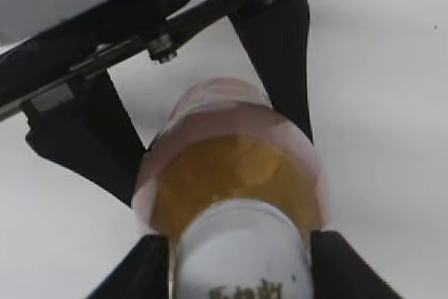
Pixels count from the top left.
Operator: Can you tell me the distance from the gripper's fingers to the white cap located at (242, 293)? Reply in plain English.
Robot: The Euclidean distance from the gripper fingertips to the white cap located at (242, 293) is 17 mm.
